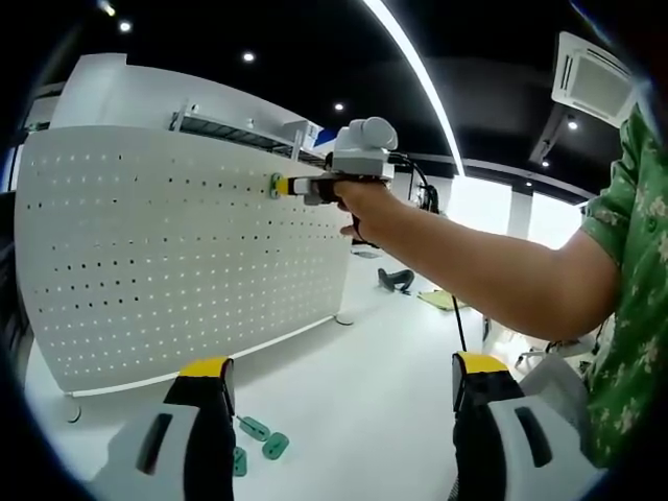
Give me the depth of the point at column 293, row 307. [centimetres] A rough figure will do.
That's 46 centimetres.
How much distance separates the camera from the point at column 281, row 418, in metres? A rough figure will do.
Roughly 0.25 metres from the viewpoint.
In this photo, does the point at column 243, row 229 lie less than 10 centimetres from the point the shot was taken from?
no
